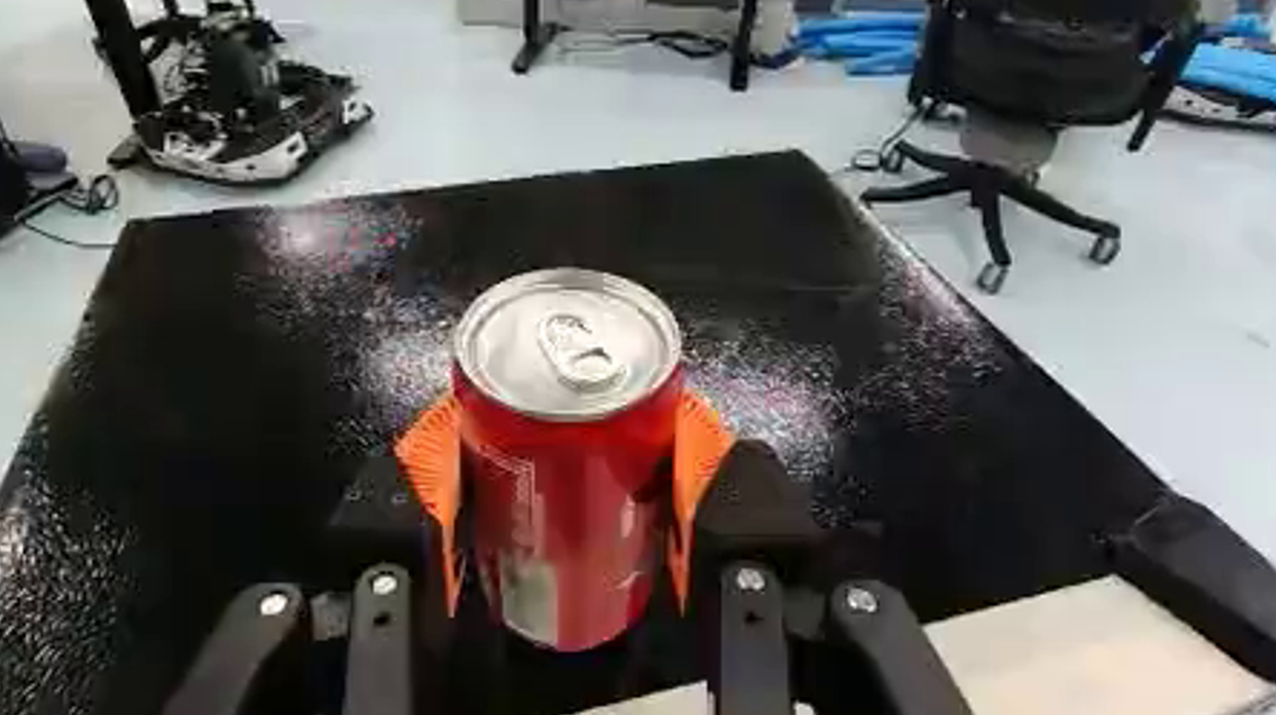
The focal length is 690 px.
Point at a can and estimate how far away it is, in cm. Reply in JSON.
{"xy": [576, 547], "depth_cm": 17.3}
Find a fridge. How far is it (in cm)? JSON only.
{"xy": [165, 590], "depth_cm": 24.0}
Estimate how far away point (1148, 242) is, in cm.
187.0
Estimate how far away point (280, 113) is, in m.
2.078
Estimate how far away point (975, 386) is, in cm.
32.3
